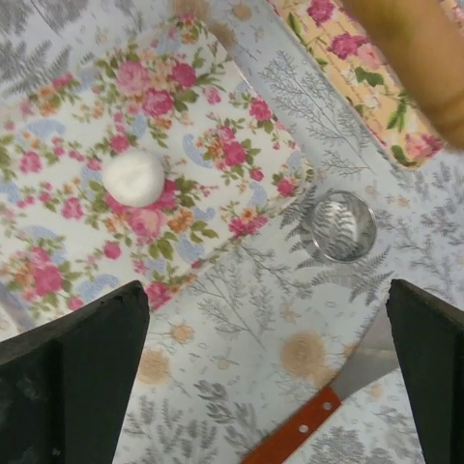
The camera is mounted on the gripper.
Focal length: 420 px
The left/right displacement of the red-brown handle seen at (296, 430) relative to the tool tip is 0.025 meters right.
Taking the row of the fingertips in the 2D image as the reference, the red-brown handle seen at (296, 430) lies below it.
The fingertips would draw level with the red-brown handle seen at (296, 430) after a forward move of 0.027 meters.
